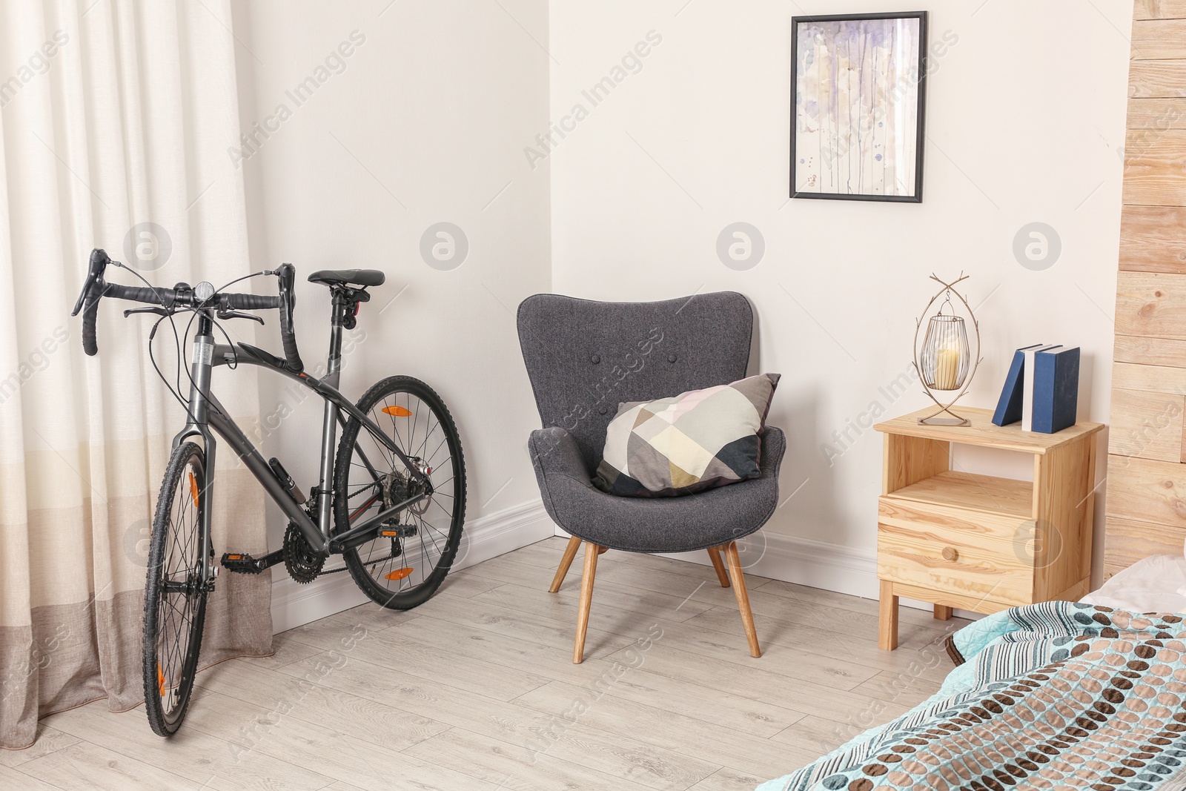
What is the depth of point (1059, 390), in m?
2.713
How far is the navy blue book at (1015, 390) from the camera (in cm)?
279.1
